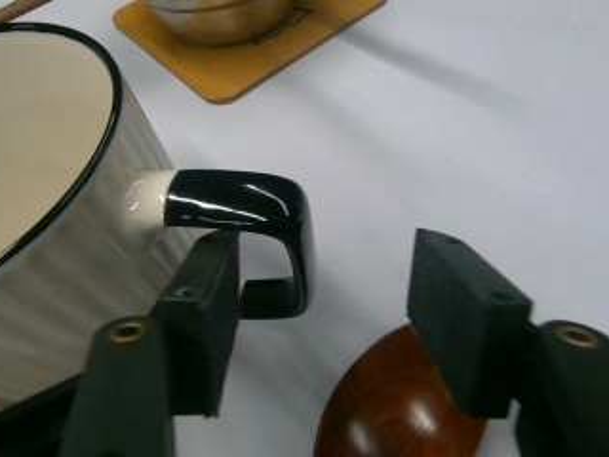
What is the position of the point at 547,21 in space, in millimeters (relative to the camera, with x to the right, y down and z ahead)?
(136, -116, 237)

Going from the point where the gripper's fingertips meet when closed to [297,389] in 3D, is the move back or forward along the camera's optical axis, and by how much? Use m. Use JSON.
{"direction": "forward", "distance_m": 0.031}

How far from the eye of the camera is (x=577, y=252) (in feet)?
0.528

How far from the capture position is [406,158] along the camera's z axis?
0.193 meters

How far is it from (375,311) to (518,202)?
0.077 metres

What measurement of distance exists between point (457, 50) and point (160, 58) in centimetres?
17.4

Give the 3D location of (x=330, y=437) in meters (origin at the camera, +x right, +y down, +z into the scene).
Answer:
(0.008, 0.062, 0.123)

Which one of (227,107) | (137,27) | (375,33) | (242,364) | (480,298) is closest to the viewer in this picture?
(480,298)

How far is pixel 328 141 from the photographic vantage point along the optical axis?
0.667 feet

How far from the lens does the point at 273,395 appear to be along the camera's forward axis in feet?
0.469

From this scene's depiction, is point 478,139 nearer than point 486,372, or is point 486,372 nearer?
point 486,372

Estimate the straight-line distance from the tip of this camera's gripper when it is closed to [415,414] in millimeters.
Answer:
57

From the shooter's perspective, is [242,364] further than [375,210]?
No

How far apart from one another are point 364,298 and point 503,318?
0.093 metres

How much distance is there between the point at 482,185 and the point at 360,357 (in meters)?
0.096

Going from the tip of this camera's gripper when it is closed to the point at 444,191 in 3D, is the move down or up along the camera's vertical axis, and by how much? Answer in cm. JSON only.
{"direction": "up", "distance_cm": 2.3}

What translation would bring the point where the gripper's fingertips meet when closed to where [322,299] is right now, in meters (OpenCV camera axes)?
(0.003, 0.021, 0.047)

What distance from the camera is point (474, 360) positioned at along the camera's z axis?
0.231 feet

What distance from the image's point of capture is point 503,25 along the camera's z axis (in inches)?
9.42

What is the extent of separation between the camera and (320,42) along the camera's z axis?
244 mm

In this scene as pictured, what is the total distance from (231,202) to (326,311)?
0.083 meters

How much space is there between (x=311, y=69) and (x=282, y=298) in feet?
0.543

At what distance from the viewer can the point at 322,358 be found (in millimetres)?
148

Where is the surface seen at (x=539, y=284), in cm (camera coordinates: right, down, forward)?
(8.6, 2.1, 15.5)

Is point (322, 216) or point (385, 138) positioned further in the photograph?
point (385, 138)

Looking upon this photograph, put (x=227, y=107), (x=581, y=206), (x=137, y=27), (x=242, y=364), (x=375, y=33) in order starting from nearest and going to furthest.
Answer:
(x=242, y=364), (x=581, y=206), (x=227, y=107), (x=375, y=33), (x=137, y=27)

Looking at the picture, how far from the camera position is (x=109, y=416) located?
46mm
